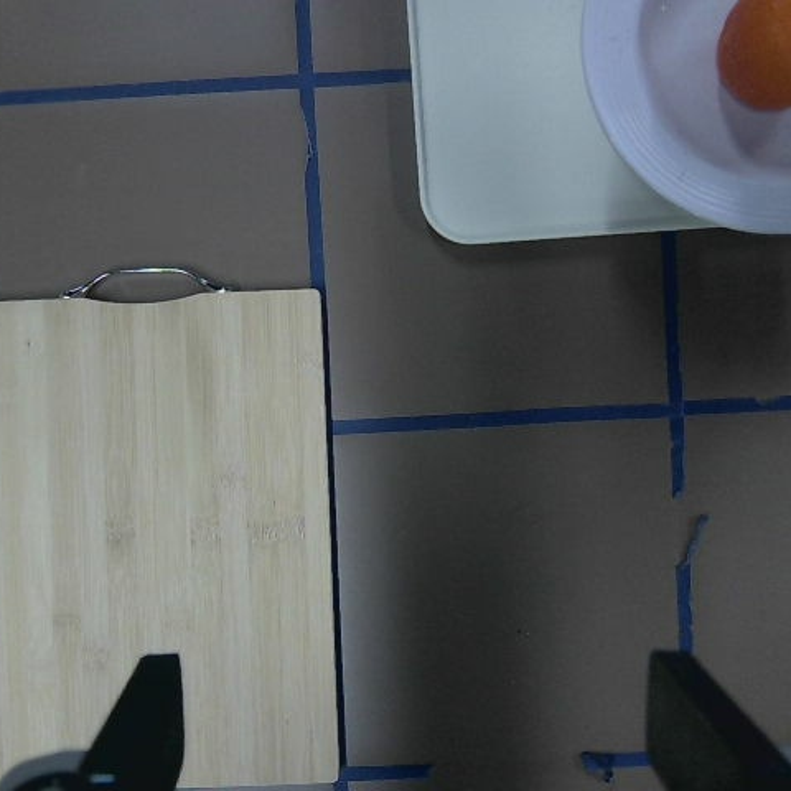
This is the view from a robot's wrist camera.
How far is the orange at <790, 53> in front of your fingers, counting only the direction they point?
0.267 meters
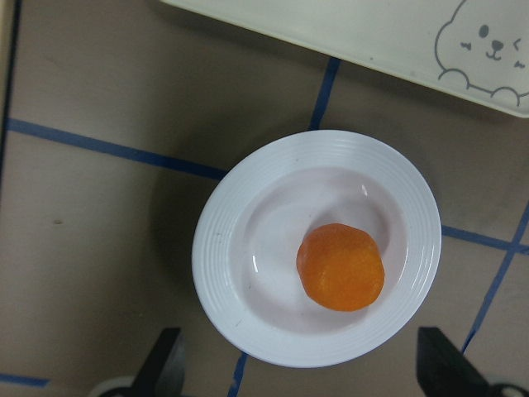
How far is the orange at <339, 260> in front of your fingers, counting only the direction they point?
0.140 meters
